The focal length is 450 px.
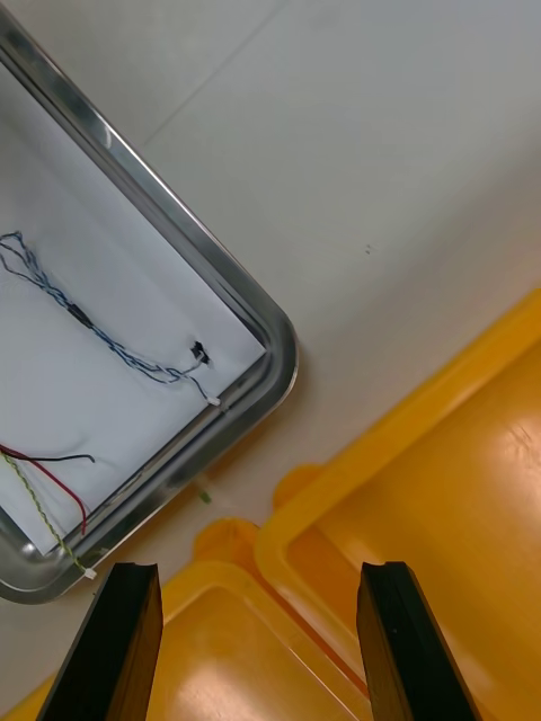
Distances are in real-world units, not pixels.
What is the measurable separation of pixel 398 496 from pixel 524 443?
84 millimetres

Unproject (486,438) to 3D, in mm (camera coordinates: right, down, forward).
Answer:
(140, 49, 276)

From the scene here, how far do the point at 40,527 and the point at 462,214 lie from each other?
342mm

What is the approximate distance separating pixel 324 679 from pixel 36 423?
0.763 feet

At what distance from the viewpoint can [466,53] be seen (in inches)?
9.84

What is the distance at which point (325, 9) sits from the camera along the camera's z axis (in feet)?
0.831

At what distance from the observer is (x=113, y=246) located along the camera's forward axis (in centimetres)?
27.8

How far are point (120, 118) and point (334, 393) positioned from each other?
8.44 inches

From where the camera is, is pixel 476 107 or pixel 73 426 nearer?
pixel 476 107

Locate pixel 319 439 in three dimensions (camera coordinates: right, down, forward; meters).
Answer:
(0.037, 0.051, 0.285)

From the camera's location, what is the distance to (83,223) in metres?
0.277

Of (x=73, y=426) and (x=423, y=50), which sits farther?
(x=73, y=426)

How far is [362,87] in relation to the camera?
10.11 inches

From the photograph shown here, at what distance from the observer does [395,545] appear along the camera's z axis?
28.9cm

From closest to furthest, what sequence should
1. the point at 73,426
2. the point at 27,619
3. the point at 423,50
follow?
the point at 423,50
the point at 73,426
the point at 27,619

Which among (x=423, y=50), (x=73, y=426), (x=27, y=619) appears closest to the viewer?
(x=423, y=50)

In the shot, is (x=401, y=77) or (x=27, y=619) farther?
(x=27, y=619)

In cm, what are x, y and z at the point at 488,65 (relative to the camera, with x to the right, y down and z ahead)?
(12.9, -16.7, 25.0)

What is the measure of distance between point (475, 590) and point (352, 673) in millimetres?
108

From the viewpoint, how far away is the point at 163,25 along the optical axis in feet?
0.856

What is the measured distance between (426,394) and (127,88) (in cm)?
24.8

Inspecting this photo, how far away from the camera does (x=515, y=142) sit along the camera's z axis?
25.4 centimetres

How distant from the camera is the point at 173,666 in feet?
1.025
